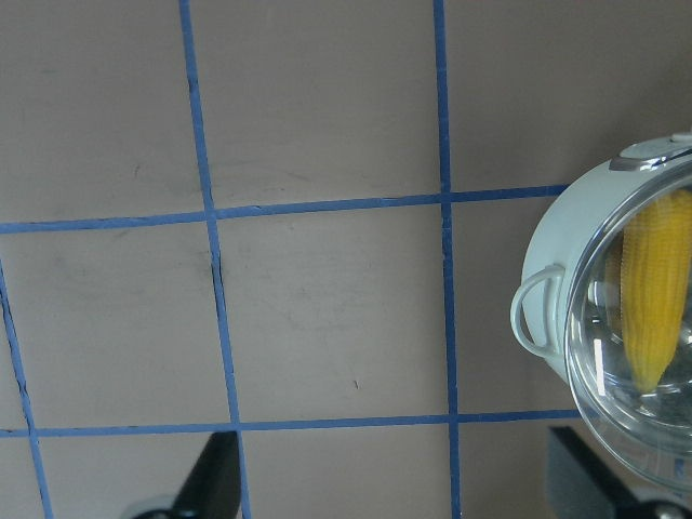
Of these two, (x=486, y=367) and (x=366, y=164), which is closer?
(x=366, y=164)

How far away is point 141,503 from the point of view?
58.7 centimetres

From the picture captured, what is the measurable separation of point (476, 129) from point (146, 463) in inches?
20.34

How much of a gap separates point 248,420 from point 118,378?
0.152 m

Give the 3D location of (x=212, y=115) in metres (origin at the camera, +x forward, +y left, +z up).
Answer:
(0.497, 0.137, 0.143)

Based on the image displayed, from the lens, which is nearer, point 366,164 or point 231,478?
point 231,478

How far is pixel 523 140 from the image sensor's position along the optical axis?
0.484 m

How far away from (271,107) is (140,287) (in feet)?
0.776

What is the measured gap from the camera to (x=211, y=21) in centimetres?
48.1

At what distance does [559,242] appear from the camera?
0.408 meters

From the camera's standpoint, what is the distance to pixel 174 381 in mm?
554

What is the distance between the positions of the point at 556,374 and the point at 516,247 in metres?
0.145

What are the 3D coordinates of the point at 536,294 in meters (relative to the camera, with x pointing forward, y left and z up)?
(0.419, -0.156, -0.030)

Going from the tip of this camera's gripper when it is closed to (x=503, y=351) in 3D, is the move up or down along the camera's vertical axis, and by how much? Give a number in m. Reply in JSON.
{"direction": "down", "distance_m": 0.039}

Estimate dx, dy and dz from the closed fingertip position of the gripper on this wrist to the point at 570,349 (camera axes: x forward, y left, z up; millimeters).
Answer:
(224, -157, -12)

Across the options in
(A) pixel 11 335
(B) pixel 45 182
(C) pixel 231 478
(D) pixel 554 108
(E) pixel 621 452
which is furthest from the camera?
(A) pixel 11 335

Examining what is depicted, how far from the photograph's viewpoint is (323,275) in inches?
20.52

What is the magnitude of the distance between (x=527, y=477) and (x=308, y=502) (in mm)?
246

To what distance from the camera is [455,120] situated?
1.588 ft

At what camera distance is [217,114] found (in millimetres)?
497

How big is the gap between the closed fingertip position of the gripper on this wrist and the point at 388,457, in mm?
429

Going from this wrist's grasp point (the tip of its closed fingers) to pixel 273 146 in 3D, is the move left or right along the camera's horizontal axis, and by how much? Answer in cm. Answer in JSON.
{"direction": "left", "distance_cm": 8.9}

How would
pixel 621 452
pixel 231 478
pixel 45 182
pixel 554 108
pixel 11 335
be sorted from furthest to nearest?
pixel 11 335 → pixel 45 182 → pixel 554 108 → pixel 621 452 → pixel 231 478

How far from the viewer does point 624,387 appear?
0.421 m

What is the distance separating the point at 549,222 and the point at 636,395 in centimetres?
16.3

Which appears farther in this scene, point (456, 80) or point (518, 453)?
point (518, 453)

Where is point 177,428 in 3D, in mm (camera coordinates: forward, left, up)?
(565, 195, -192)
